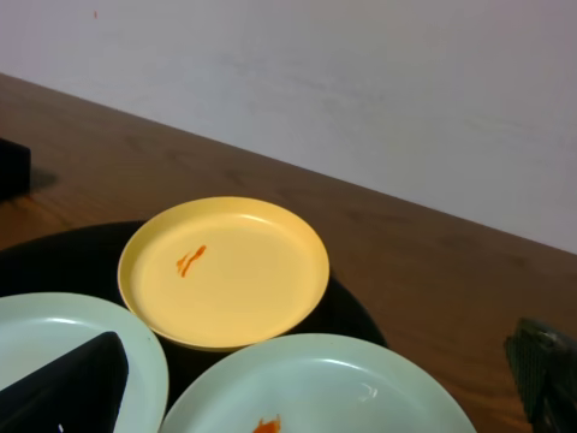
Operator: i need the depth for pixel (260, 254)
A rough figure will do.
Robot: About 38 centimeters.
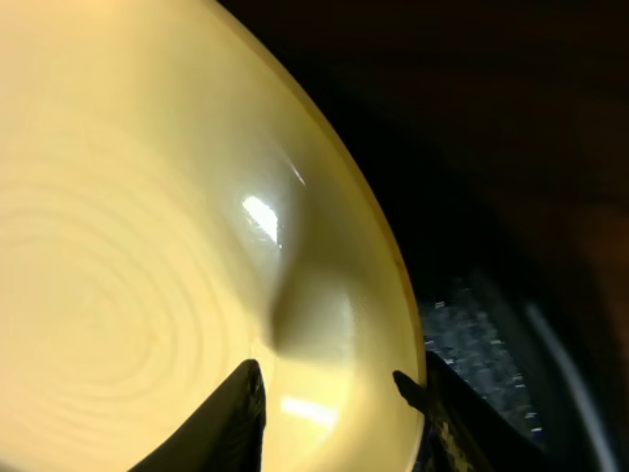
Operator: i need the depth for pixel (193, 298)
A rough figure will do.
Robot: About 11 centimeters.
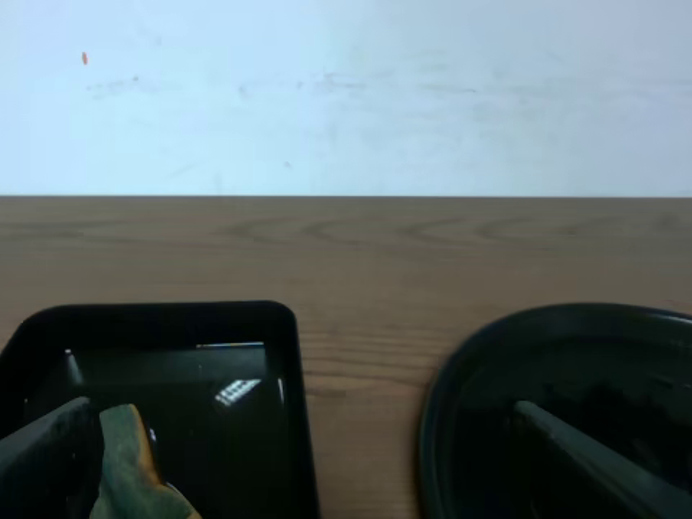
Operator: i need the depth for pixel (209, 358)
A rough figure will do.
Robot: About 34 centimeters.
